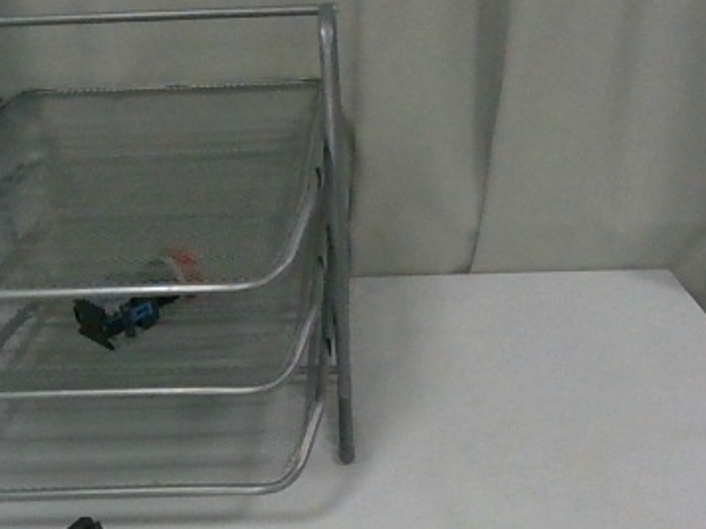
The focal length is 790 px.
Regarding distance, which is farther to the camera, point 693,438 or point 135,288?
point 693,438

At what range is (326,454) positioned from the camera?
1.712 ft

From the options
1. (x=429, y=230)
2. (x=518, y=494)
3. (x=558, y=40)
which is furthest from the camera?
(x=429, y=230)

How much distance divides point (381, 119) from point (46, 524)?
41.1cm

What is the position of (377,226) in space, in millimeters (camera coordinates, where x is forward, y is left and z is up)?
(730, -22, 33)

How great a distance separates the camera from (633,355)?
2.068 ft

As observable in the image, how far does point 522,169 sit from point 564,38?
0.112 metres

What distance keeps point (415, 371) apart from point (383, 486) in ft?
0.443

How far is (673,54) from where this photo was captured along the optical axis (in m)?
0.657

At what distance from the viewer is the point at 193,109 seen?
2.178 ft

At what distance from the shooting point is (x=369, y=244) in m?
0.740

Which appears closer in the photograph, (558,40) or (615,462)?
(615,462)

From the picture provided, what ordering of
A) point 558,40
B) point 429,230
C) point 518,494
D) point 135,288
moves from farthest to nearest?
point 429,230 → point 558,40 → point 518,494 → point 135,288

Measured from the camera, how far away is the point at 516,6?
638 mm

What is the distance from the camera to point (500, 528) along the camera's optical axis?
1.506 feet

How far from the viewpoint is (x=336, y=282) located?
512 millimetres

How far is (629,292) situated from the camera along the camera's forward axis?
28.57 inches

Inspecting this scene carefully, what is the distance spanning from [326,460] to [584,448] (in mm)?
174

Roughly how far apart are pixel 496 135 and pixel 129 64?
30.8 cm

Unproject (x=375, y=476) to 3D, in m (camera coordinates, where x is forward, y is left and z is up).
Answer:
(0.503, -0.015, -0.138)

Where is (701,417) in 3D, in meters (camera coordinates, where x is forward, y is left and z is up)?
(0.557, -0.247, -0.109)

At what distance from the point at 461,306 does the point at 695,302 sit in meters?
0.209

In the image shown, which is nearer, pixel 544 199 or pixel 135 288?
pixel 135 288
